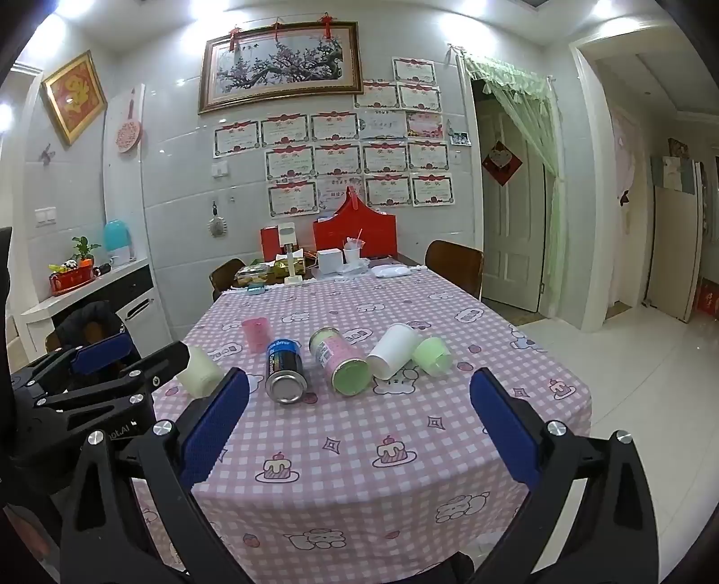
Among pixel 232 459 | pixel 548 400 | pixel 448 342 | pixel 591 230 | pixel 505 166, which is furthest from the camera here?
pixel 505 166

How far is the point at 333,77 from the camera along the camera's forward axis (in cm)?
123.5

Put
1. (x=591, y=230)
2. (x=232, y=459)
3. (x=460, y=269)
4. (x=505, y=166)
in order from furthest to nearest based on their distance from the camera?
(x=505, y=166), (x=591, y=230), (x=460, y=269), (x=232, y=459)

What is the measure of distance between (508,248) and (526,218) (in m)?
0.350

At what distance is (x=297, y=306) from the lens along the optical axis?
814 millimetres

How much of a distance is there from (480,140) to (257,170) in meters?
2.055

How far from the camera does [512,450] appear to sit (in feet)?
0.236

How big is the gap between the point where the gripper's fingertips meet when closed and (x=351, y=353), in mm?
298

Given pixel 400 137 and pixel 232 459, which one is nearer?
pixel 232 459

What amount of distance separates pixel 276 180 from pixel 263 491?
1.464 metres

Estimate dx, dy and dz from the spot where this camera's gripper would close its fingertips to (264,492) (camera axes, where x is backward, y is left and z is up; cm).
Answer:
(-11.6, 11.0, -19.4)

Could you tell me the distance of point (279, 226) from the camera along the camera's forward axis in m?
1.009

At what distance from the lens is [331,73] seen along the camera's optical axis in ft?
4.009

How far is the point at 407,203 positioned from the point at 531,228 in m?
1.313

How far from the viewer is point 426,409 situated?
37.4 cm

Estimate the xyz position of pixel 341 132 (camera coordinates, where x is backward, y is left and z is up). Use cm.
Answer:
(-136.9, 9.6, 89.7)

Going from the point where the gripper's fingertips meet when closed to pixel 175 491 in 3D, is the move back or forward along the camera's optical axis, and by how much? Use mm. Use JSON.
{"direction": "back", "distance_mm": 88}

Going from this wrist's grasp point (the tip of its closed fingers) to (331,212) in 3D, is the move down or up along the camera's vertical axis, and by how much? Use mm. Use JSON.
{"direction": "up", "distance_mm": 484}

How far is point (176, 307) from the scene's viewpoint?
149.2 centimetres

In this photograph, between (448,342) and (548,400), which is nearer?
(548,400)

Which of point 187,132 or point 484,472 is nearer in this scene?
point 484,472

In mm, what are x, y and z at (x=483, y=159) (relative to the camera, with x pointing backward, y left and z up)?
(-2221, -1188, 1263)

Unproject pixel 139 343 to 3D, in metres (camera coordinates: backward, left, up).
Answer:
(-1.147, 1.195, -0.281)

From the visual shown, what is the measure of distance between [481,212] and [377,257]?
84.4cm

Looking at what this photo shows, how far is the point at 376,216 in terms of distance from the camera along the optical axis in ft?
4.417

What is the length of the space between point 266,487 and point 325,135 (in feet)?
5.126

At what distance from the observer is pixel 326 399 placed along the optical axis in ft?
1.355
